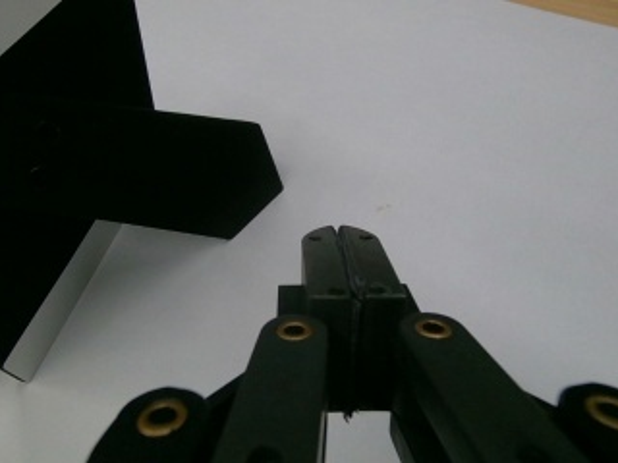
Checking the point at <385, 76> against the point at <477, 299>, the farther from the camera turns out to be the point at <385, 76>.
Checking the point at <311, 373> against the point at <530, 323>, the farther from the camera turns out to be the point at <530, 323>.
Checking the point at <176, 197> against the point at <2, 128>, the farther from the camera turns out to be the point at <176, 197>.
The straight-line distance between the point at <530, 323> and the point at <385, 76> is 0.203 m.
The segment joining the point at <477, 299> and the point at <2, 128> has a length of 0.212 m.
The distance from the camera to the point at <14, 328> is 0.177 m.
